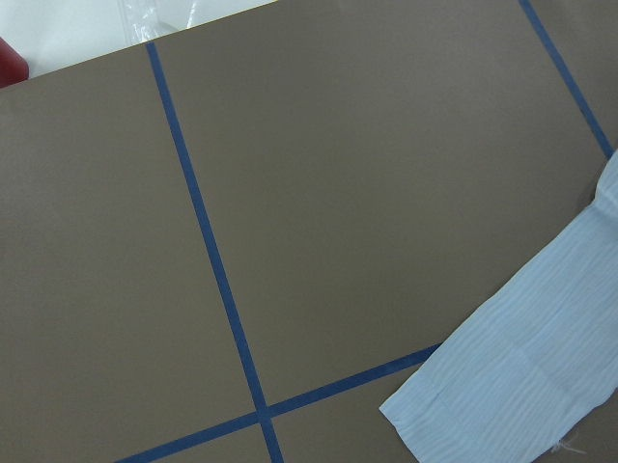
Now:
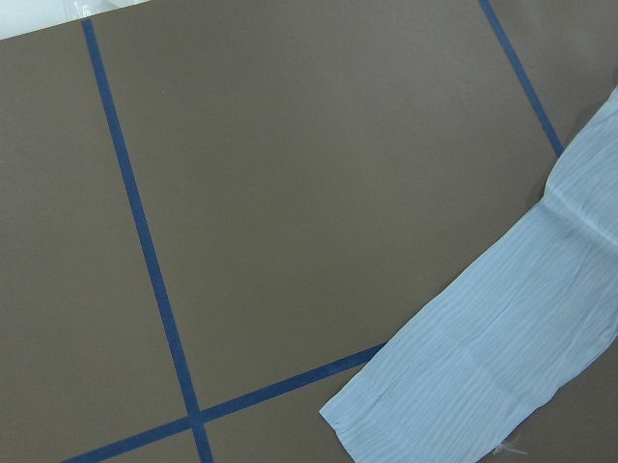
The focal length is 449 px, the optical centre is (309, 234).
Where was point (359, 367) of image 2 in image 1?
[416, 366]
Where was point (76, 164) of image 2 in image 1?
[146, 177]
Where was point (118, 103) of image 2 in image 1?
[182, 120]
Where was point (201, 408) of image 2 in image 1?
[268, 404]
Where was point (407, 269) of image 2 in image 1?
[461, 272]
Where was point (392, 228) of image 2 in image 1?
[445, 232]
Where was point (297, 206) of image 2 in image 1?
[352, 213]
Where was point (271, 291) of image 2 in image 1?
[330, 294]
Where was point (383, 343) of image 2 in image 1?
[439, 344]
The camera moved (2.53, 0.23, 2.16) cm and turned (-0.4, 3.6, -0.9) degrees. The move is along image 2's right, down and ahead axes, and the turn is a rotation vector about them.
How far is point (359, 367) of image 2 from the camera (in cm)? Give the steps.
In image 1: (416, 366)
Lens distortion: small
With the camera's turn undone = (416, 366) rotated by (0.4, -3.6, 0.9) degrees = (384, 362)
Parallax in x = 384 - 359 = 25 px
Pixels from centre = 384 - 309 = 75 px
Depth = (focal length * move right - pixels from centre * move ahead) / parallax = (449 * 2.53 - 75 * 2.16) / 25 = (1135.97 - 162) / 25 = 973.97 / 25 = 39.0 cm
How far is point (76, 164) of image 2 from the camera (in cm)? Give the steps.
In image 1: (146, 177)
Lens distortion: small
With the camera's turn undone = (146, 177) rotated by (0.4, -3.6, 0.9) degrees = (114, 169)
Parallax in x = 114 - 76 = 38 px
Pixels from centre = 114 - 309 = -195 px
Depth = (focal length * move right - pixels from centre * move ahead) / parallax = (449 * 2.53 - (-195) * 2.16) / 38 = (1135.97 - (-421.2)) / 38 = 1557.17 / 38 = 41.0 cm
